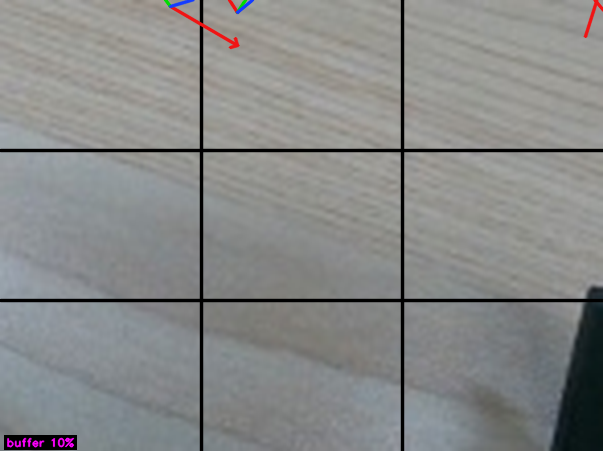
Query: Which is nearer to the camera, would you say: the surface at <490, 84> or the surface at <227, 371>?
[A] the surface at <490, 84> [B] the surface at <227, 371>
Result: B
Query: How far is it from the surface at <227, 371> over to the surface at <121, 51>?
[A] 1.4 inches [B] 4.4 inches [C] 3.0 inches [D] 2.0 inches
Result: D
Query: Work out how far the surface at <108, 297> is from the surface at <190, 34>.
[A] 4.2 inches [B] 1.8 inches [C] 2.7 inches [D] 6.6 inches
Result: B
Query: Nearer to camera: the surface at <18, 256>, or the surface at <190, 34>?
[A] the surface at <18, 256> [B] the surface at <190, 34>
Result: A
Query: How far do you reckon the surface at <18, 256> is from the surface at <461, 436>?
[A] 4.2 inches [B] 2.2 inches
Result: B
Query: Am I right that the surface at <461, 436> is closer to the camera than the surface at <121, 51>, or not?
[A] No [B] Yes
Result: B
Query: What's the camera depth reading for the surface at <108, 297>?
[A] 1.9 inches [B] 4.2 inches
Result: B
